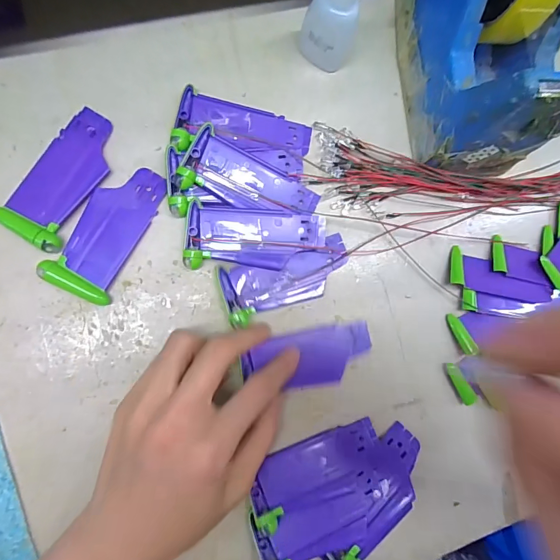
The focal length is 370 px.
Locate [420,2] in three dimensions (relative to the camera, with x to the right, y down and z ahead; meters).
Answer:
(0.095, -0.187, 0.250)

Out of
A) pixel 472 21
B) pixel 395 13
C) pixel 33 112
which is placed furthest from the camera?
pixel 395 13

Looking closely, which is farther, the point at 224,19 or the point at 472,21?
the point at 224,19

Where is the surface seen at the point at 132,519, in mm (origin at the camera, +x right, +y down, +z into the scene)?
(-72, 117, 182)

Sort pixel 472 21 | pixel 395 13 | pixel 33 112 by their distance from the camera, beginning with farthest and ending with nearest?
pixel 395 13, pixel 33 112, pixel 472 21

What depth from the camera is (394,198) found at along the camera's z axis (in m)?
0.268

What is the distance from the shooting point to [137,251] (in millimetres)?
241

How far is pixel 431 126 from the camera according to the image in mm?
251

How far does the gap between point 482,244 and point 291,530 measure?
0.771 ft

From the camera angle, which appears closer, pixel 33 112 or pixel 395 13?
pixel 33 112

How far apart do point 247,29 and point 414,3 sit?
11.7 centimetres

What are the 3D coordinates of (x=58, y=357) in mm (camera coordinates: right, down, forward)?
(-136, 48, 229)

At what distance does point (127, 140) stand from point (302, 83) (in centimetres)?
12.8

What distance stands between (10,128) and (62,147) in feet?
0.116

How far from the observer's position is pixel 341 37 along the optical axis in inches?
9.58

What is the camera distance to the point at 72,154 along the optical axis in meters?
0.236

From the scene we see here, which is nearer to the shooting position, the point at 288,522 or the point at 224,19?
the point at 288,522

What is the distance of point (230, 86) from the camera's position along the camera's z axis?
0.256 metres

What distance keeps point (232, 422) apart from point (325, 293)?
0.355 ft

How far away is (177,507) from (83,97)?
0.250 m

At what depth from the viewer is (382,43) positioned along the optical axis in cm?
27.6

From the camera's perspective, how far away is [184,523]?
18.5cm

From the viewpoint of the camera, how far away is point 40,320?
22.9 cm
